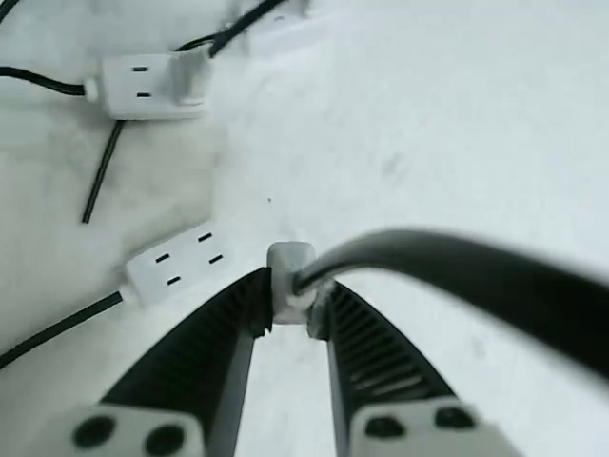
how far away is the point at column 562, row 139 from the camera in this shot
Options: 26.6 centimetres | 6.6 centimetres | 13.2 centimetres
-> 26.6 centimetres
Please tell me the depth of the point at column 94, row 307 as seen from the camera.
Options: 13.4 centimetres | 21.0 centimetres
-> 21.0 centimetres
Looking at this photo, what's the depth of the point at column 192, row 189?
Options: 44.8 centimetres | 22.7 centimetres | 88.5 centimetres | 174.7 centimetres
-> 22.7 centimetres
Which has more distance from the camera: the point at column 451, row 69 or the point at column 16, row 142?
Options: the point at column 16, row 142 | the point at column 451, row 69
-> the point at column 451, row 69
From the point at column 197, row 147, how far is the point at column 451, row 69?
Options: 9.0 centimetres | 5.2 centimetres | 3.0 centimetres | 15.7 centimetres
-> 15.7 centimetres
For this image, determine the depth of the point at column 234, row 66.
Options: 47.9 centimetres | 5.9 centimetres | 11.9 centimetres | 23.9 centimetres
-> 23.9 centimetres
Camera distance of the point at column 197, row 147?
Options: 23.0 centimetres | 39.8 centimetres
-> 23.0 centimetres
